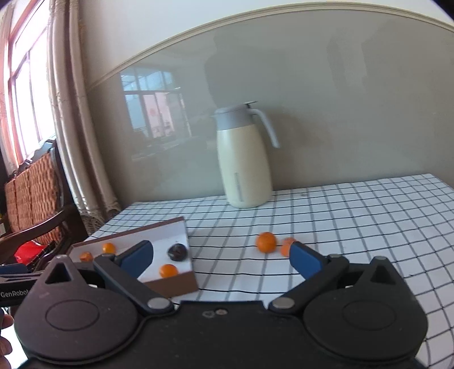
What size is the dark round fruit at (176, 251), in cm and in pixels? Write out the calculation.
True size ≈ 3.6 cm
Edges: (172, 245), (183, 260)
Apparent size = √((183 - 172)² + (260 - 245)²) = 19 px
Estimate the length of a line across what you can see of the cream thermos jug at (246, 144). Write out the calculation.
True size ≈ 26.1 cm
Edges: (239, 104), (258, 205)
Apparent size = √((258 - 239)² + (205 - 104)²) = 103 px
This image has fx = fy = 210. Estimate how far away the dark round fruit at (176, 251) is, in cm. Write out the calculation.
Distance from the camera = focal length · true size / apparent size = 210 · 3.6 / 19 = 39.8 cm
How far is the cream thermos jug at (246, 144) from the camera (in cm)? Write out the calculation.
Distance from the camera = focal length · true size / apparent size = 210 · 26.1 / 103 = 53.2 cm
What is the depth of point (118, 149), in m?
0.77
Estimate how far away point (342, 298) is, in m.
0.05
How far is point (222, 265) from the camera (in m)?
0.37
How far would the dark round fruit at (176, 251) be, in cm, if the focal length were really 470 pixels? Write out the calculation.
Distance from the camera = focal length · true size / apparent size = 470 · 3.6 / 19 = 89.1 cm
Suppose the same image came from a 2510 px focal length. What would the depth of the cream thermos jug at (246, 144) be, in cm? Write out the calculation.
Distance from the camera = focal length · true size / apparent size = 2510 · 26.1 / 103 = 636.0 cm
